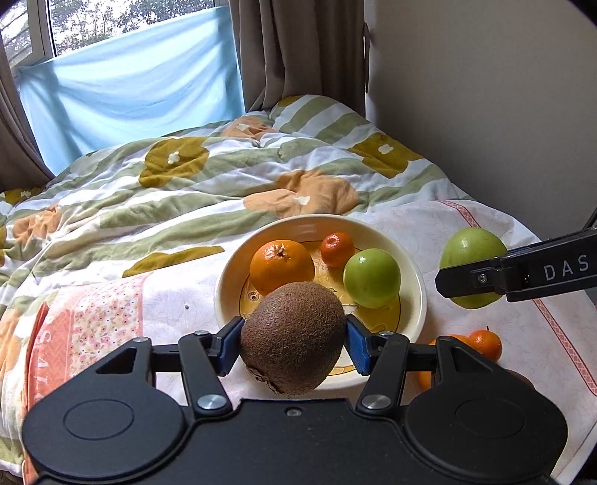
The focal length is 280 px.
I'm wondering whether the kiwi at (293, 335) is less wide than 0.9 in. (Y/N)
N

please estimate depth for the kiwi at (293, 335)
4.7 in

